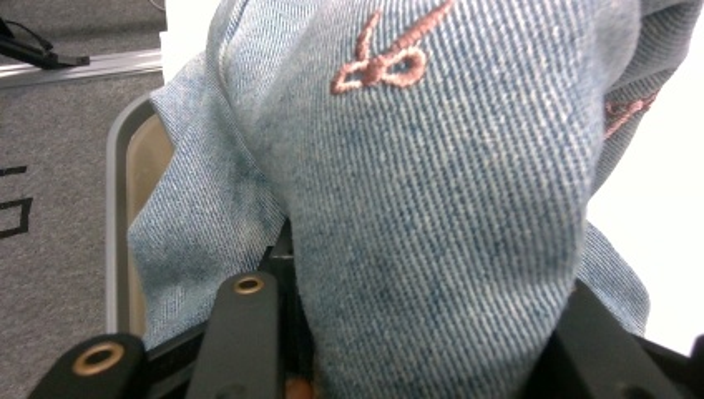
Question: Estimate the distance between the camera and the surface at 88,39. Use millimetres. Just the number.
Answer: 1083

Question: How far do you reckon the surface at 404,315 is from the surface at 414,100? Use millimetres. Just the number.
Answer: 36

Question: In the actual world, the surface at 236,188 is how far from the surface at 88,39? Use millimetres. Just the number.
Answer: 1337

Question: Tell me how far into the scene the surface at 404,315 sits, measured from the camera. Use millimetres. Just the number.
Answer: 62

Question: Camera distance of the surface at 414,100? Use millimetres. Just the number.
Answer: 58

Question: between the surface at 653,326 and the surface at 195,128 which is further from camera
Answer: surface at 653,326

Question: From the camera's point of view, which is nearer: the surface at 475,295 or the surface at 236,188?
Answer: surface at 475,295

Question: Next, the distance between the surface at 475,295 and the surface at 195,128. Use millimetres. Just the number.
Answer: 89

